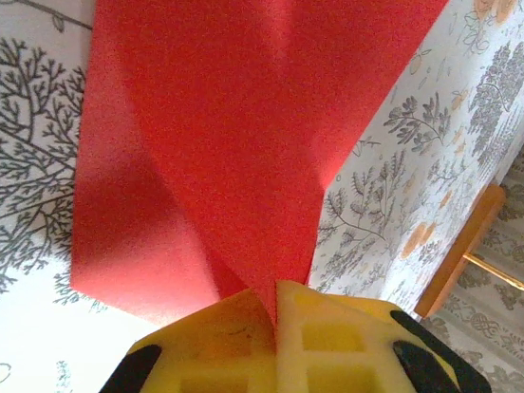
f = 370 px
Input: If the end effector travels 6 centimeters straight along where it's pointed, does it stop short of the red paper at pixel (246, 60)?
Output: No
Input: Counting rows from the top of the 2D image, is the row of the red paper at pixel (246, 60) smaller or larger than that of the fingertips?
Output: Smaller
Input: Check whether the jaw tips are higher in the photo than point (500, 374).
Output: Yes
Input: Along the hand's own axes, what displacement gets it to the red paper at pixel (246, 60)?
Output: 0.8 centimeters left / 5.4 centimeters up / 3.1 centimeters forward
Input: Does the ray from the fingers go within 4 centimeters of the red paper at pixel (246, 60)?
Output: No
